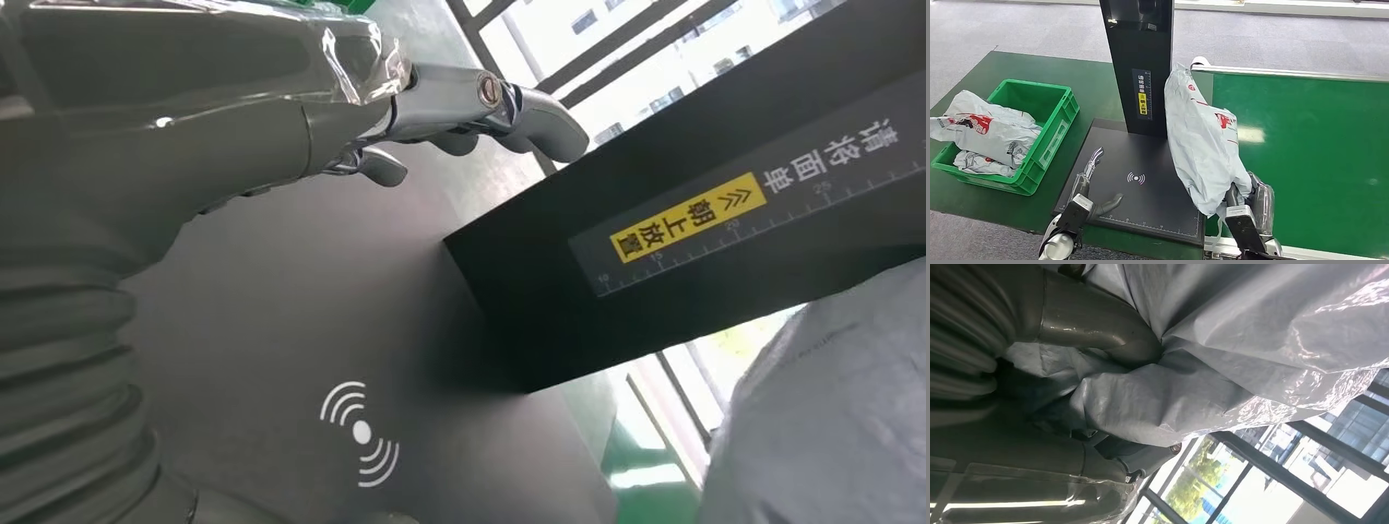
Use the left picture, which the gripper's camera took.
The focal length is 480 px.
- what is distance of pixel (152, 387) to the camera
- 0.176 meters
